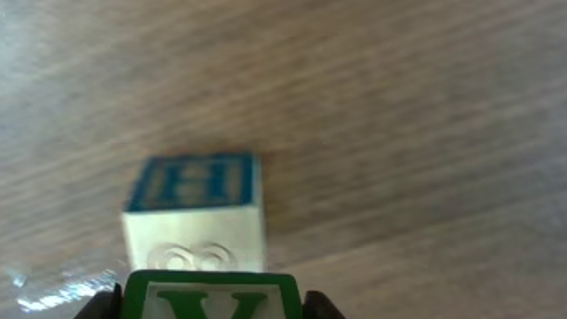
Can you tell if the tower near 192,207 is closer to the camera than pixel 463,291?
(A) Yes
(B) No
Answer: A
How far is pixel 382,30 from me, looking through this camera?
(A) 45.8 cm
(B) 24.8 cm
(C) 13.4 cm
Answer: C
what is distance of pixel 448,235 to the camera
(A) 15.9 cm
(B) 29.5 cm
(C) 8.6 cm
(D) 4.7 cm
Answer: A
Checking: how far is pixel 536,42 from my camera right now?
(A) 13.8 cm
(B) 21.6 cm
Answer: A
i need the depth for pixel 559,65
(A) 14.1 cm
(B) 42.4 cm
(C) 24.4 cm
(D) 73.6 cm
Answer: A
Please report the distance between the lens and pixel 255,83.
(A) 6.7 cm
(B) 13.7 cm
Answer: B
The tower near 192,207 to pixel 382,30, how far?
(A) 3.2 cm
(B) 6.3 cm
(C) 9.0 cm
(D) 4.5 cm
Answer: B
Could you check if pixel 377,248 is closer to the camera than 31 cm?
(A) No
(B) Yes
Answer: B
